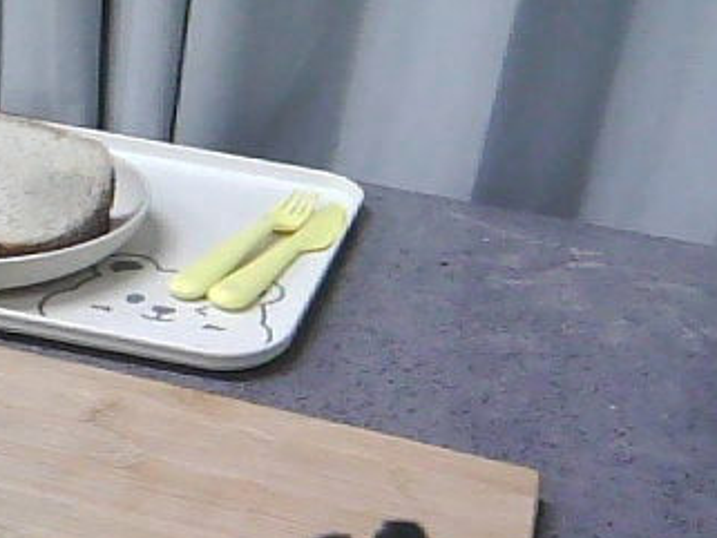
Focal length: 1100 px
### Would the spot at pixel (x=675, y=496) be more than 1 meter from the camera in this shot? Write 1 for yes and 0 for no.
0

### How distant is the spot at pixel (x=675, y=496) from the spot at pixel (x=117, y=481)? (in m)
0.229 meters

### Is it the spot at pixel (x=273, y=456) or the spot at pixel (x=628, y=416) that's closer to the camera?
the spot at pixel (x=273, y=456)

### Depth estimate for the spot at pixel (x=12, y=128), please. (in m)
0.581 meters

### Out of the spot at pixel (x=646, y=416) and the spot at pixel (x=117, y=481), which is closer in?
the spot at pixel (x=117, y=481)

